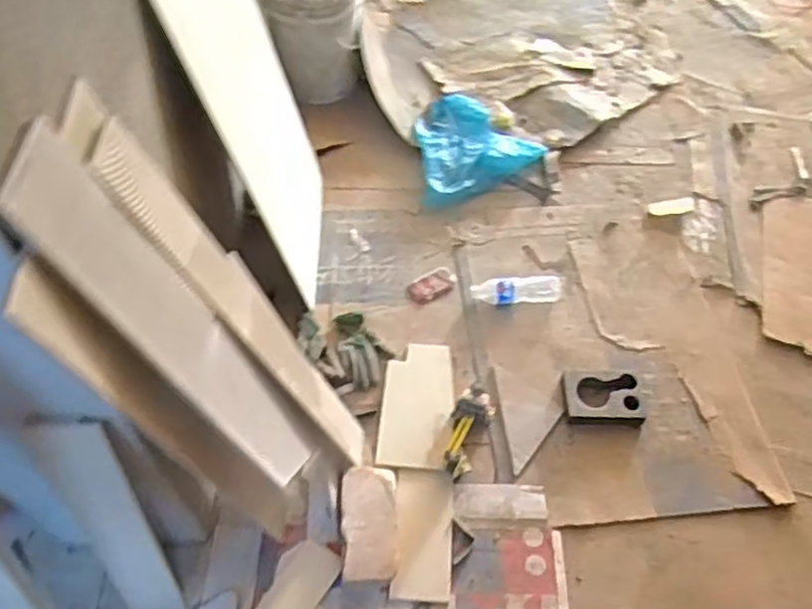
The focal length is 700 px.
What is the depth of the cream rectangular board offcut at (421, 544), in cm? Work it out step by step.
Edges: (428, 470), (419, 602)
Real size ≈ 27.9 cm
Size in pixels = √((428 - 419)² + (602 - 470)²) = 132 px
Distance = focal length × real size / size in pixels = 700 × 27.9 / 132 = 148.0 cm
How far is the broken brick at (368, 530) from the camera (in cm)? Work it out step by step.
Edges: (369, 466), (368, 581)
Real size ≈ 23.8 cm
Size in pixels = √((369 - 368)² + (581 - 466)²) = 115 px
Distance = focal length × real size / size in pixels = 700 × 23.8 / 115 = 144.9 cm
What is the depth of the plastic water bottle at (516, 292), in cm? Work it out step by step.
Edges: (470, 293), (562, 288)
Real size ≈ 23.8 cm
Size in pixels = √((562 - 470)² + (293 - 288)²) = 92 px
Distance = focal length × real size / size in pixels = 700 × 23.8 / 92 = 181.1 cm
